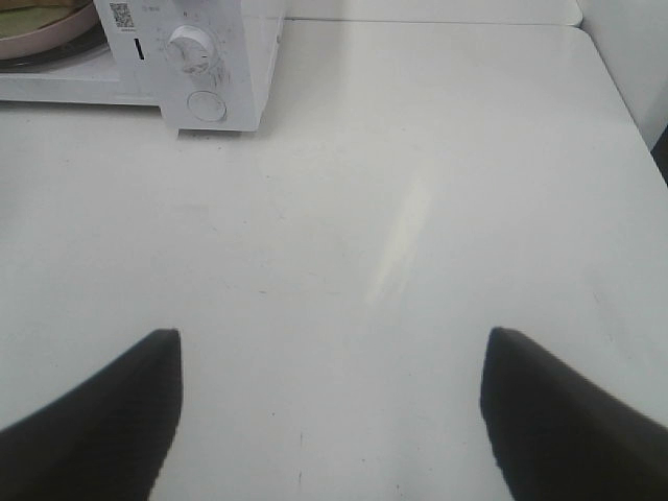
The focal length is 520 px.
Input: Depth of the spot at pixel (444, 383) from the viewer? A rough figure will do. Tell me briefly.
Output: The camera is separated from the spot at pixel (444, 383) by 37 centimetres.
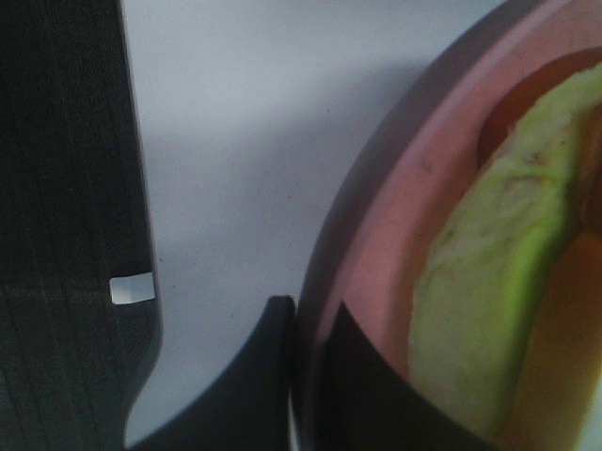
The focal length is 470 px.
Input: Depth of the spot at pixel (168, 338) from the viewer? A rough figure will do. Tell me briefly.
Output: The camera is separated from the spot at pixel (168, 338) by 25 centimetres.
